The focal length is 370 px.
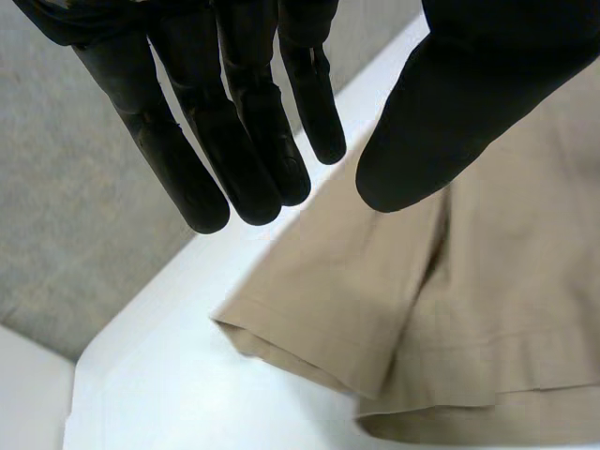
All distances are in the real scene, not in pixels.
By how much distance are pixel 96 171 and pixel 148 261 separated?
18.9 centimetres

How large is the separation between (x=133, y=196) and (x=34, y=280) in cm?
21.4

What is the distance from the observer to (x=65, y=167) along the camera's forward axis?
23.86 inches

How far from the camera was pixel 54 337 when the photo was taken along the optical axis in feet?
2.14

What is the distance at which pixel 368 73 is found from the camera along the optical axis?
2.546ft

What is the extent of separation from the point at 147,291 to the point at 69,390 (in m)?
0.20

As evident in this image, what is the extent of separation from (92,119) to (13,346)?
38.8 centimetres

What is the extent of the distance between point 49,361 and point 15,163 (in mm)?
330

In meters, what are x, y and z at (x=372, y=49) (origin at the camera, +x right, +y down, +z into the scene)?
(0.161, -0.402, 0.822)

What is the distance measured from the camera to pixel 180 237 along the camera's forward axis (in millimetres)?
724

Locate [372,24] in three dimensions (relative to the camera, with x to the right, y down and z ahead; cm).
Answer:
(15.8, -44.9, 80.7)

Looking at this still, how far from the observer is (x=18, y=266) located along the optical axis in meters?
0.60

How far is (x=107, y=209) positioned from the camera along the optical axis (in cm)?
65.0

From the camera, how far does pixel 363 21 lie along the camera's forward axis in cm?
79.6

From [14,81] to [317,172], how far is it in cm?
47.5

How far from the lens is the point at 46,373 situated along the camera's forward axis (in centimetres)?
59.1

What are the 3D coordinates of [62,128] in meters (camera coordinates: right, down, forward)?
(-0.387, -0.161, 0.592)

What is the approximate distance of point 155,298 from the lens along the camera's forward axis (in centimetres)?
64.0
